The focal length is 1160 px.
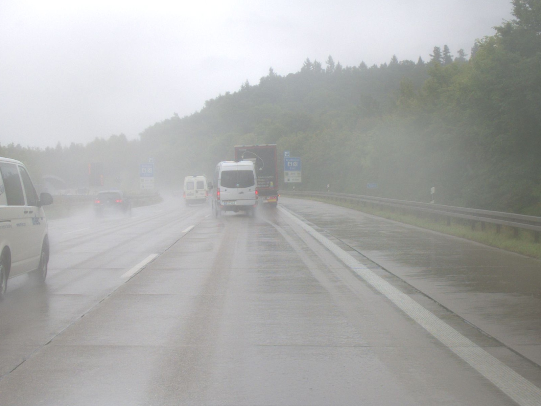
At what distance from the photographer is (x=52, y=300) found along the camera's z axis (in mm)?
12955

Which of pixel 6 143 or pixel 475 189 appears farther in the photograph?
pixel 475 189

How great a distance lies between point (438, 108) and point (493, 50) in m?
14.6

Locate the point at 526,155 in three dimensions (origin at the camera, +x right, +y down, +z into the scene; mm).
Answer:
(9877, -1821, 44861)

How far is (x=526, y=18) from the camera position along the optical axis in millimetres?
45256

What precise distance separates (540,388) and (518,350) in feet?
7.11

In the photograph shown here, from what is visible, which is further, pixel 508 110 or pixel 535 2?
pixel 508 110

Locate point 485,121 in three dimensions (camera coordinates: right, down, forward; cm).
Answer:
(971, -366, 5263)

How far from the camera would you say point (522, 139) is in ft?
146

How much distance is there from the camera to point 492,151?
5323 centimetres

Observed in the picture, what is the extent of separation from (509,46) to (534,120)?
23.8ft

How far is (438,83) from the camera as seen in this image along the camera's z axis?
67.8 metres

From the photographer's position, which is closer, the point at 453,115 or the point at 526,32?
the point at 526,32

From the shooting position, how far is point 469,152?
56.5 metres

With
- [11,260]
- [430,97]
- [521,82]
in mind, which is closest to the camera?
[11,260]

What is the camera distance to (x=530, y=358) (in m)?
10.2

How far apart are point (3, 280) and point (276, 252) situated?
56.7 meters

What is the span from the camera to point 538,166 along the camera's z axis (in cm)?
4413

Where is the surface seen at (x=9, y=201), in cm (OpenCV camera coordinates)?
(-294, -1, 1303)

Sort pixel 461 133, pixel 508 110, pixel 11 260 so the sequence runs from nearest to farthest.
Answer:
pixel 11 260 → pixel 508 110 → pixel 461 133

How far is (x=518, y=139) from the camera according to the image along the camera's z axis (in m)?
45.5

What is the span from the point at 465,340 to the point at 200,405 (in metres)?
4.04

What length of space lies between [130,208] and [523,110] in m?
21.7
